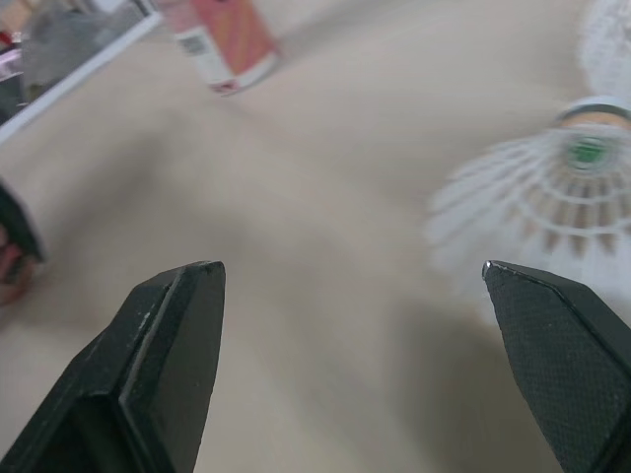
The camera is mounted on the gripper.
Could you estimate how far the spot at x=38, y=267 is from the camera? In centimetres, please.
The spot at x=38, y=267 sits about 27.1 cm away.

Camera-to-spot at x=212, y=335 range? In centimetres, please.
I'd estimate 8.7 cm.

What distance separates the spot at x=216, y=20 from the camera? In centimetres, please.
27.1 cm or so.

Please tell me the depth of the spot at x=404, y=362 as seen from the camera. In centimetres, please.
I'd estimate 12.0 cm.

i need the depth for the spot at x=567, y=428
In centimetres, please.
Roughly 6.8 cm.

